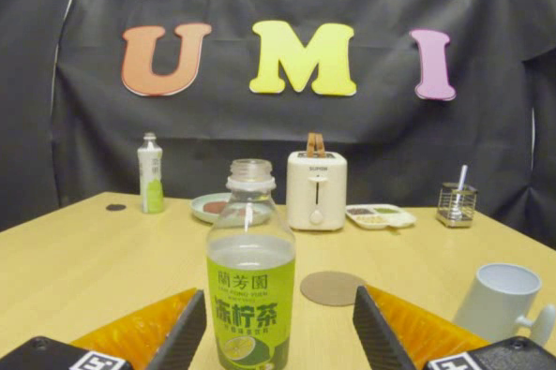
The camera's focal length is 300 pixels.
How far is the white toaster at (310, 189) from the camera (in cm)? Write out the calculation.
True size ≈ 12.2 cm
Edge pixels: (286, 189), (346, 191)
Size in the image = √((346 − 286)² + (191 − 189)²) = 60 px
Depth = focal length × true size ÷ size in the image = 300 × 12.2 ÷ 60 = 61.0 cm
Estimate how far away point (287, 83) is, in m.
0.913
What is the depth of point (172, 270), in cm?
38.8
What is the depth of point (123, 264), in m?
0.385
